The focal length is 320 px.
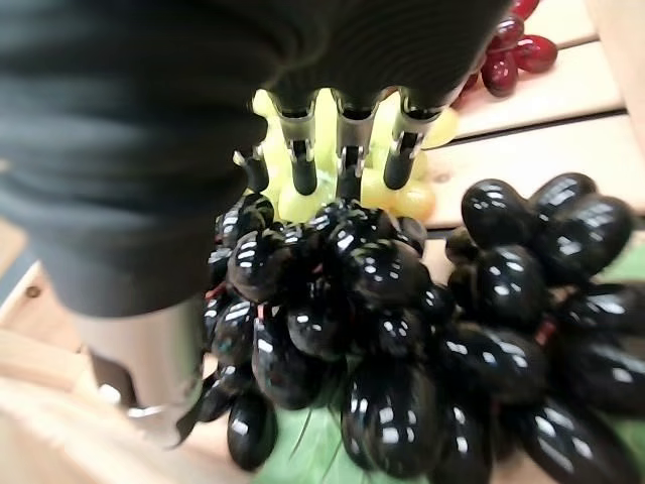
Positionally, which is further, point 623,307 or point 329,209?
point 329,209

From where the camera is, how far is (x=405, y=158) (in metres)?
0.15

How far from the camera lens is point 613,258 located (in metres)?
0.10

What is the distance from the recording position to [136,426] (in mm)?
77

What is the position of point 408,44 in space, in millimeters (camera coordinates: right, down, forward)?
(22, -45, 69)

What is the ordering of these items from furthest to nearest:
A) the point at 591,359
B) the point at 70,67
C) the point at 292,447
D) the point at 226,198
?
1. the point at 292,447
2. the point at 591,359
3. the point at 226,198
4. the point at 70,67

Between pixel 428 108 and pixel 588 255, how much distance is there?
0.218ft

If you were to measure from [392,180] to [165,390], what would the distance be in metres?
0.14

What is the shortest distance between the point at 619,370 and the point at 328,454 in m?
0.10

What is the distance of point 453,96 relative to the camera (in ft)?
0.32

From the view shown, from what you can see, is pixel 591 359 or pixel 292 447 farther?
pixel 292 447

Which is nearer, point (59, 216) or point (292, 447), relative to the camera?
point (59, 216)

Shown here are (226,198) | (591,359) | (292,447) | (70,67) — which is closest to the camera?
(70,67)

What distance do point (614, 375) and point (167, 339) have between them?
11.1 cm

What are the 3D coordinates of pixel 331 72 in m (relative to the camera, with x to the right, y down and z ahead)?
(0.006, -0.043, 0.076)

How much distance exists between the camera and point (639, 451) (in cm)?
8.7

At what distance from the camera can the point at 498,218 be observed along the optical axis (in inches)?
4.59

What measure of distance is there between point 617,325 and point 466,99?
0.20m

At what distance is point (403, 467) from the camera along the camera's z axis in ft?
0.27

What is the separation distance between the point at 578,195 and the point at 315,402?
0.12 m

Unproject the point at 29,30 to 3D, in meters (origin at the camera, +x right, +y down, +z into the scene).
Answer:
(-0.031, -0.025, 0.035)

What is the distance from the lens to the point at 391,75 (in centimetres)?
7.8

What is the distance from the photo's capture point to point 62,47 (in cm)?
3.6
